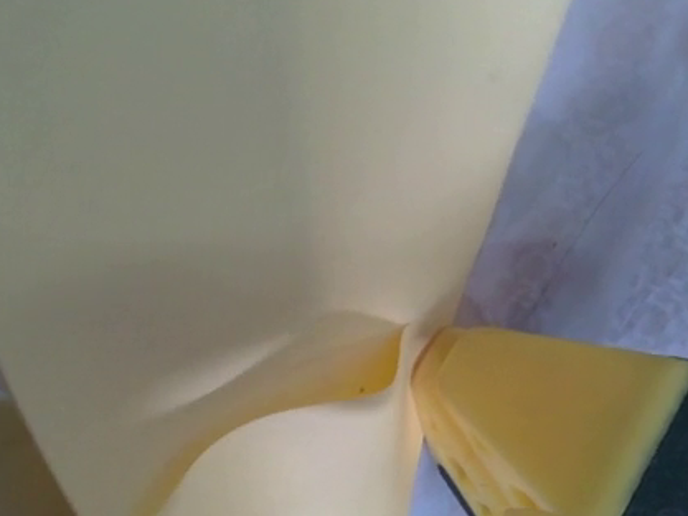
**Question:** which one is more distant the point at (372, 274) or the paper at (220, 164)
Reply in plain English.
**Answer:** My answer is the point at (372, 274).

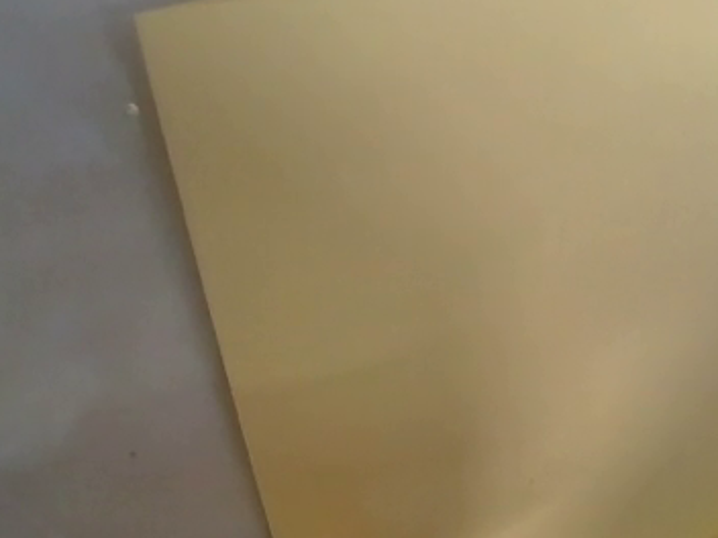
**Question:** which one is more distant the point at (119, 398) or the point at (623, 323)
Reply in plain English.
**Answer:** My answer is the point at (623, 323).

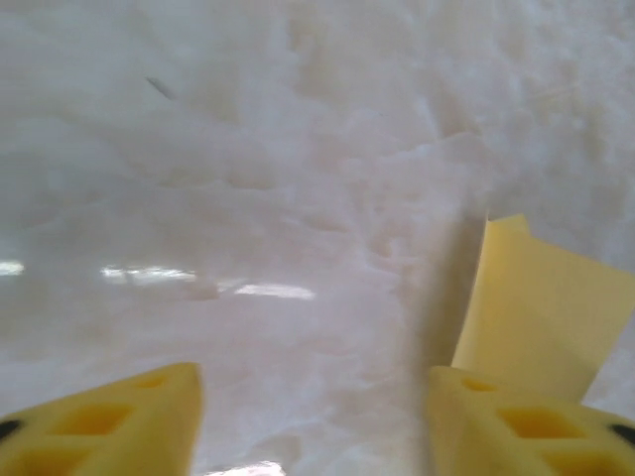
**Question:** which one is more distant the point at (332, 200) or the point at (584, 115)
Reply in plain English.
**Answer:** My answer is the point at (584, 115).

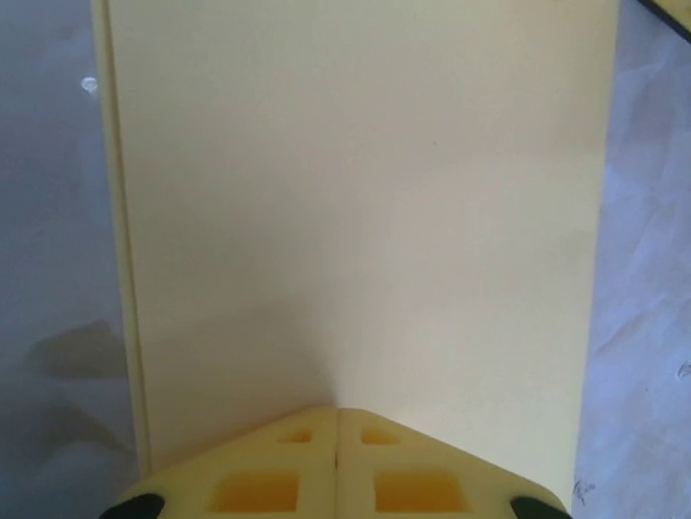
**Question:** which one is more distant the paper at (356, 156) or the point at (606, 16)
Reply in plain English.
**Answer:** My answer is the point at (606, 16).

